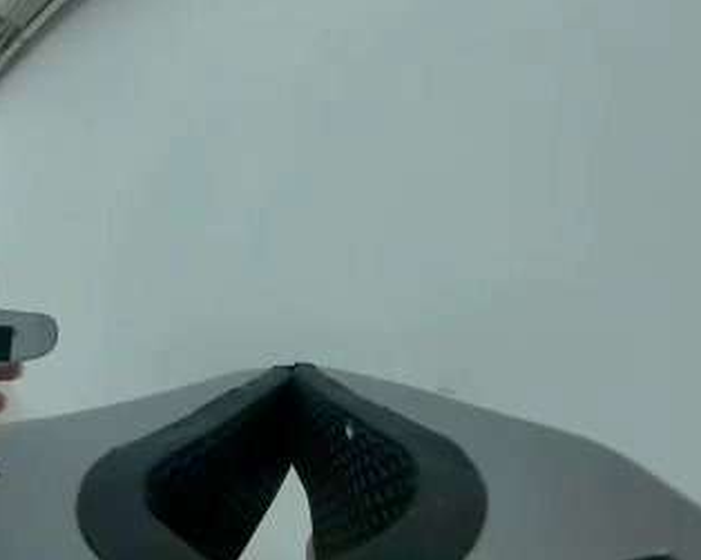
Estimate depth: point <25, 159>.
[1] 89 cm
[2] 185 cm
[1]
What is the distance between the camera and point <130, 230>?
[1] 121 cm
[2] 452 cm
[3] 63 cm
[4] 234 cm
[3]
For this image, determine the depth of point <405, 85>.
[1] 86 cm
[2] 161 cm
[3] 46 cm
[3]
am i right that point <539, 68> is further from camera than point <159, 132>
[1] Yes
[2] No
[2]
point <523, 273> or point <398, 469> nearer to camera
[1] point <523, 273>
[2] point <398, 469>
[2]
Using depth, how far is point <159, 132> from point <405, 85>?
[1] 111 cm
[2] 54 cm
[2]
